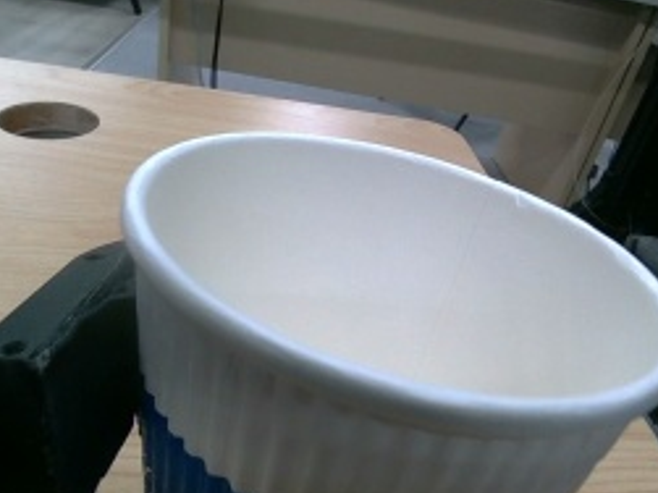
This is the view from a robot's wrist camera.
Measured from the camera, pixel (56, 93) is 333 mm away.
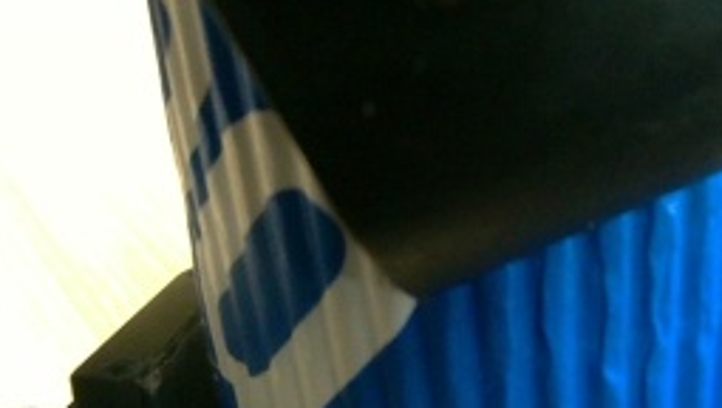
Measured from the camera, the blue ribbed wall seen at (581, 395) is 49 mm away.
